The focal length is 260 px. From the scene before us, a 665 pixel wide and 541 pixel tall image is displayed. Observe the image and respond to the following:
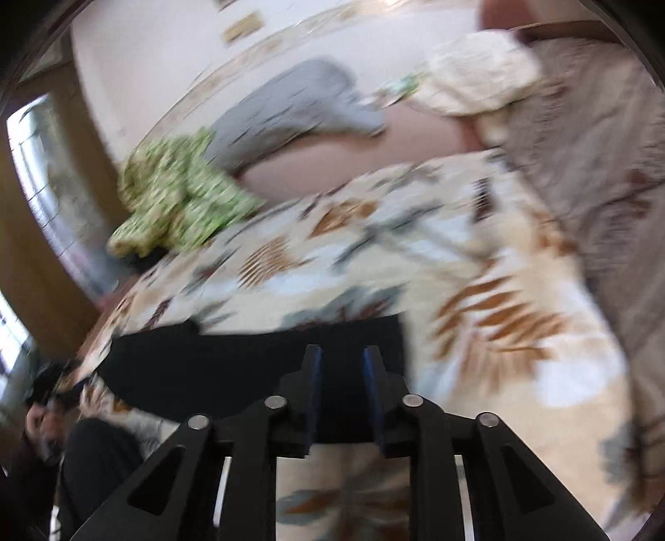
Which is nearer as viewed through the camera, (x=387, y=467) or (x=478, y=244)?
(x=387, y=467)

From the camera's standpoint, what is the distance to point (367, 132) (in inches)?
21.08

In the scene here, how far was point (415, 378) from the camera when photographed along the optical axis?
18.7 cm

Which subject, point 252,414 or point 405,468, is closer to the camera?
point 252,414

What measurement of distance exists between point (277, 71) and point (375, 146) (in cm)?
54.8

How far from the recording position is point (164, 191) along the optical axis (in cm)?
59.7

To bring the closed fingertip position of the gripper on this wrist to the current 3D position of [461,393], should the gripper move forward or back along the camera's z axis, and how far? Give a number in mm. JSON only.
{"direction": "forward", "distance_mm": 29}

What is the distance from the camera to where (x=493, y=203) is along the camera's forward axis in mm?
285

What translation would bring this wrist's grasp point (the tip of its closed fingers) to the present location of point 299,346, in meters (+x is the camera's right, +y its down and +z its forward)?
(-0.041, 0.024, 0.121)

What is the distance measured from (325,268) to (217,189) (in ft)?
1.711

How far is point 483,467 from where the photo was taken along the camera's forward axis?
48 mm

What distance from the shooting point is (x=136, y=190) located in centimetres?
63.4

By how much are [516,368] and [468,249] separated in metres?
0.146

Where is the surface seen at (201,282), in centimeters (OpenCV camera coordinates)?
(-28.1, -0.8, 46.8)

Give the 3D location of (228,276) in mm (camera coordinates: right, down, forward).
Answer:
(-207, -19, 445)

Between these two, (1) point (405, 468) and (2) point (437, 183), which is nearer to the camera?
(1) point (405, 468)

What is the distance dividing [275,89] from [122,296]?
837 mm

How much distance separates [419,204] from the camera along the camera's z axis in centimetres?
37.8

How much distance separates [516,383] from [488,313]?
66 millimetres

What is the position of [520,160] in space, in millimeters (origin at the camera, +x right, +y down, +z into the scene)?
(341, -238, 348)

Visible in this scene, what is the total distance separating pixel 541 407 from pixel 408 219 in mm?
305

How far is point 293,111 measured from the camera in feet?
1.725

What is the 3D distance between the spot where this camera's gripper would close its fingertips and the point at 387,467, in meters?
0.096

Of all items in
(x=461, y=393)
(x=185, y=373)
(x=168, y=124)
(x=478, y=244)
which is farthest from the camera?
(x=168, y=124)

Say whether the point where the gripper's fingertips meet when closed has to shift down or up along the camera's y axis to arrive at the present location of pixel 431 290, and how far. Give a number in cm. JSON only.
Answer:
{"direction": "up", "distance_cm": 3.3}

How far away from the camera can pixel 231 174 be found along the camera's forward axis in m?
0.708

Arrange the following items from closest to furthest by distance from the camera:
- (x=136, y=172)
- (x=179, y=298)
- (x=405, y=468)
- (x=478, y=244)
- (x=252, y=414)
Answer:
(x=252, y=414) < (x=405, y=468) < (x=478, y=244) < (x=179, y=298) < (x=136, y=172)
